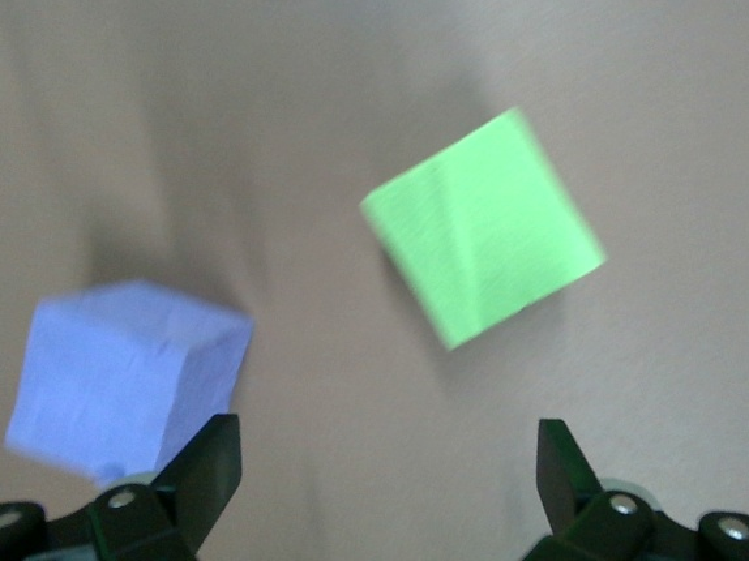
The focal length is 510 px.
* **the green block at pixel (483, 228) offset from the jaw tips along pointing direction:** 1 cm
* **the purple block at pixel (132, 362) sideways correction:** left 10 cm
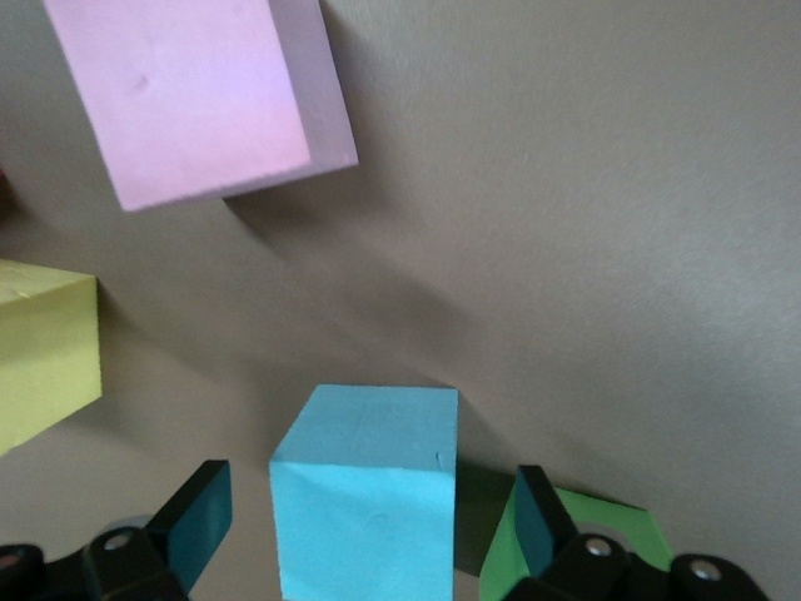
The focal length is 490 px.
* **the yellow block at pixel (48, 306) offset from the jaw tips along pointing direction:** 3 cm
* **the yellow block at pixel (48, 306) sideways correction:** left 13 cm
